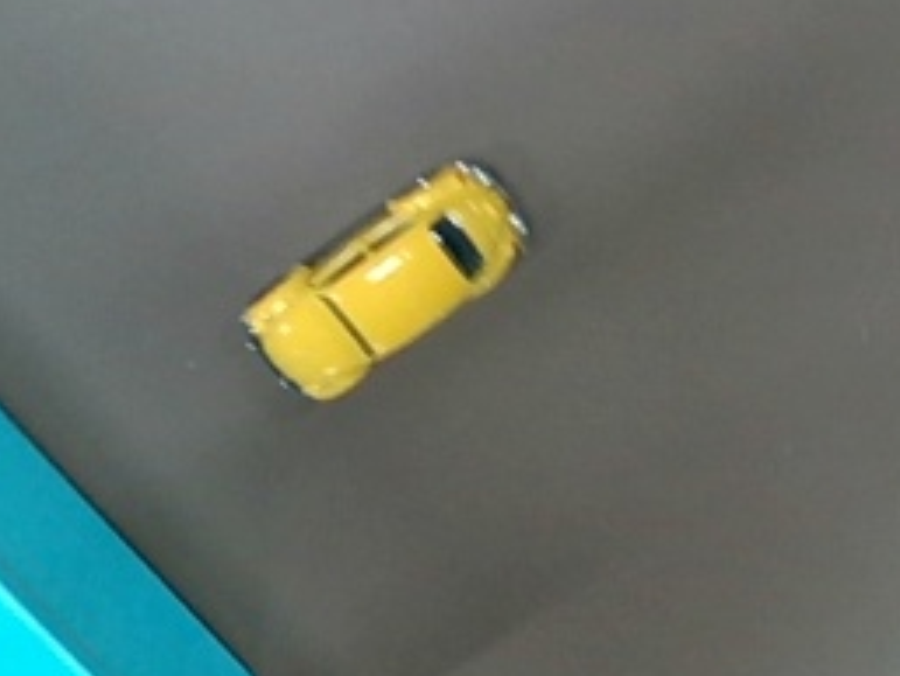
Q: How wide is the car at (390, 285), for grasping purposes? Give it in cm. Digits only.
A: 4.4
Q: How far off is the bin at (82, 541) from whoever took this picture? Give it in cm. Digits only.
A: 51.0
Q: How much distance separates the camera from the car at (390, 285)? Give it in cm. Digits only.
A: 48.5
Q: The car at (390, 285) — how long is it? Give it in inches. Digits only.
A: 4.2
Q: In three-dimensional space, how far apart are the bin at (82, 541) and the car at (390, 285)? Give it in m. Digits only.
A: 0.156
